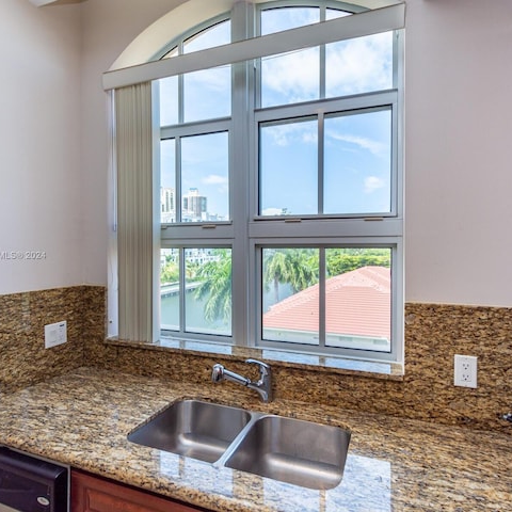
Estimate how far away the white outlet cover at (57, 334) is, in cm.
168.8
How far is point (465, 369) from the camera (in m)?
1.19
